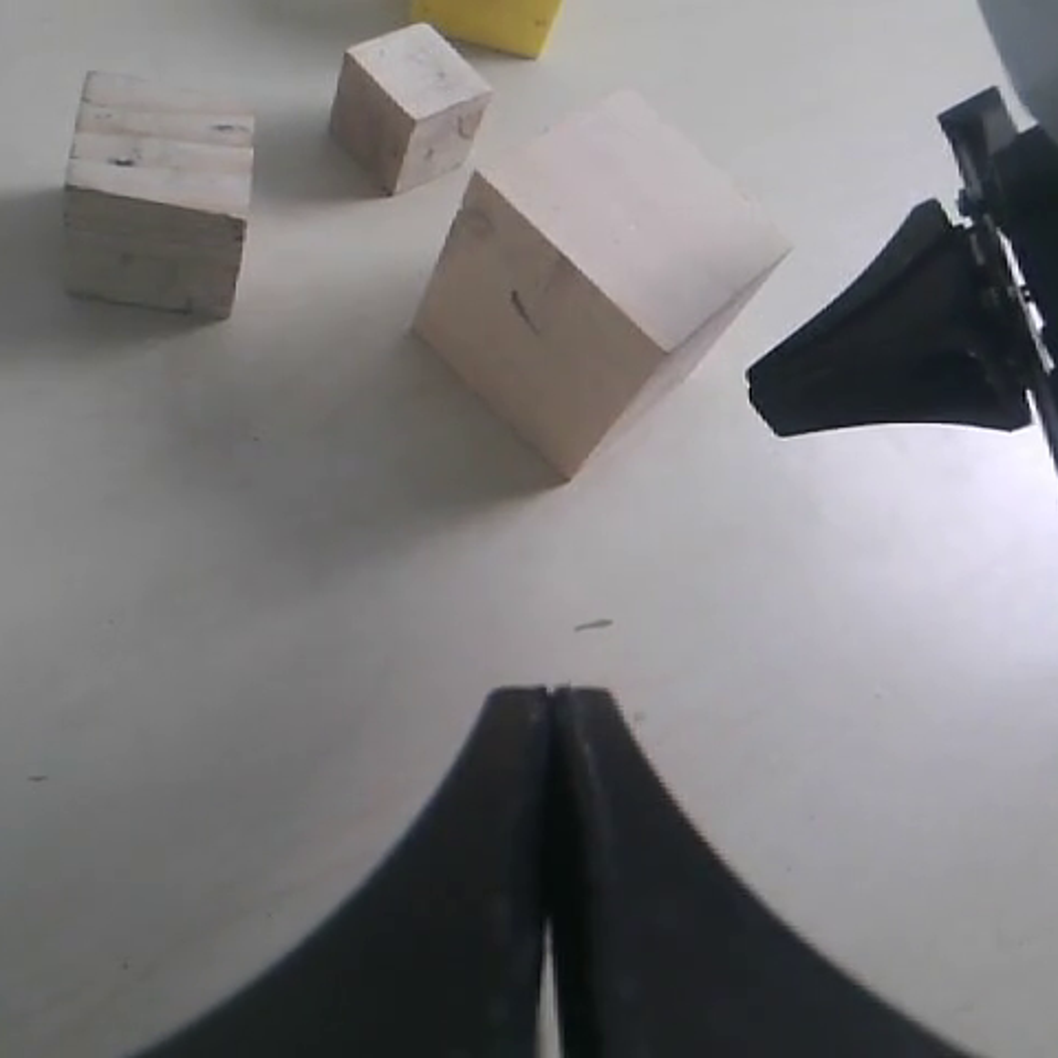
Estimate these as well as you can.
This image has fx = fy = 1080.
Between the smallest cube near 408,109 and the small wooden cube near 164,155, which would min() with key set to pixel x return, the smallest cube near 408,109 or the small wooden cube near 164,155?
the small wooden cube
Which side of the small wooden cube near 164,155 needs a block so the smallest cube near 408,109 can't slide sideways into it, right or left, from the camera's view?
right
